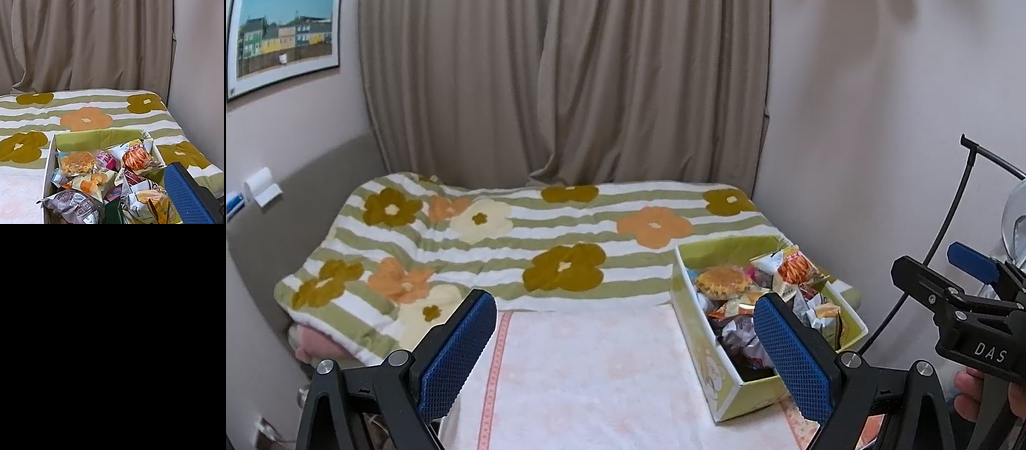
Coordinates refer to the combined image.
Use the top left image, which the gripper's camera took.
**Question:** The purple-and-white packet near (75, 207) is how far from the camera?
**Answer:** around 317 mm

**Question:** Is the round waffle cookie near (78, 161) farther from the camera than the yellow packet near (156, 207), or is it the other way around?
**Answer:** the round waffle cookie

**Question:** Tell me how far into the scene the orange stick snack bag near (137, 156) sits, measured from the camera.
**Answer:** around 422 mm

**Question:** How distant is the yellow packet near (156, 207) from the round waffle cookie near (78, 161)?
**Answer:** around 201 mm

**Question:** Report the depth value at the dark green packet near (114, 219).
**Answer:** around 342 mm

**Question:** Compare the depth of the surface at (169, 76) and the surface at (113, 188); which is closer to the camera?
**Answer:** the surface at (113, 188)

